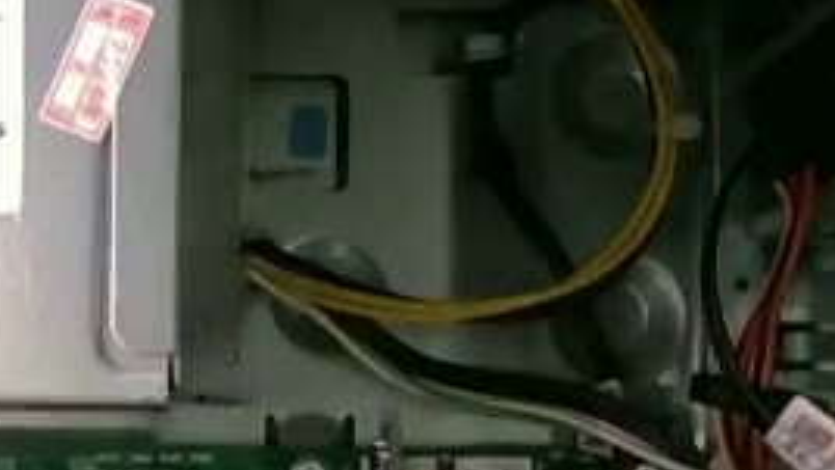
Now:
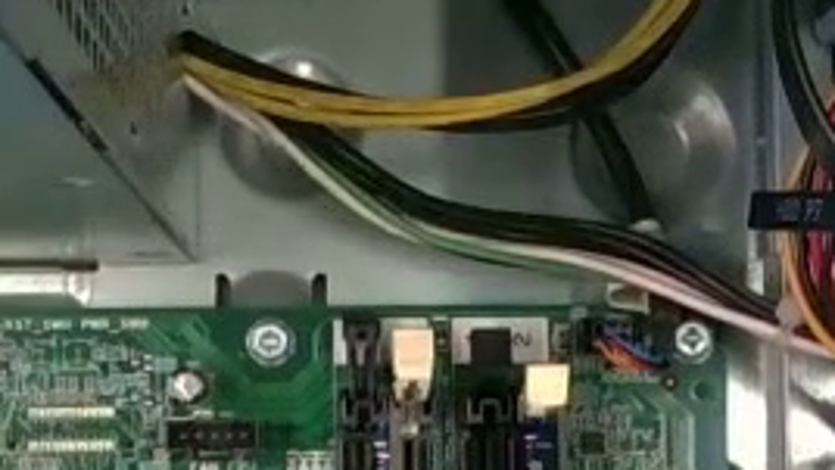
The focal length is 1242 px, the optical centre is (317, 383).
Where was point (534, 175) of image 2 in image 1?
[522, 341]
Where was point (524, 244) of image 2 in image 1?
[514, 400]
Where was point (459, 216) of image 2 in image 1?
[462, 377]
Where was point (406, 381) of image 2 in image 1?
out of view
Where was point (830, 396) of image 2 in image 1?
out of view
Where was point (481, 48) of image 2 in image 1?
[482, 234]
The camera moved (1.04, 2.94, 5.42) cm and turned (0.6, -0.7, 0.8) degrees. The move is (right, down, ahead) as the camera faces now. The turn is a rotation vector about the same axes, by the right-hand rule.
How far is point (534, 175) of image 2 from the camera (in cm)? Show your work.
In image 1: (522, 341)
Lens distortion: small
Corrected for the turn = (522, 341) rotated by (-0.6, 0.7, -0.8) degrees = (537, 351)
Disparity in y = 351 - 175 = 176 px
Pixels from centre = 351 - 383 = -32 px
Depth = (focal length * move down - pixels from centre * move ahead) / disparity = (1242 * 2.94 - (-32) * 5.42) / 176 = (3651.48 - (-173.44)) / 176 = 3824.92 / 176 = 21.7 cm
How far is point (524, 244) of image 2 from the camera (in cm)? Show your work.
In image 1: (514, 400)
Lens distortion: small
Corrected for the turn = (514, 400) rotated by (-0.6, 0.7, -0.8) degrees = (530, 410)
Disparity in y = 410 - 244 = 166 px
Pixels from centre = 410 - 383 = 27 px
Depth = (focal length * move down - pixels from centre * move ahead) / disparity = (1242 * 2.94 - 27 * 5.42) / 166 = (3651.48 - 146.34) / 166 = 3505.14 / 166 = 21.1 cm
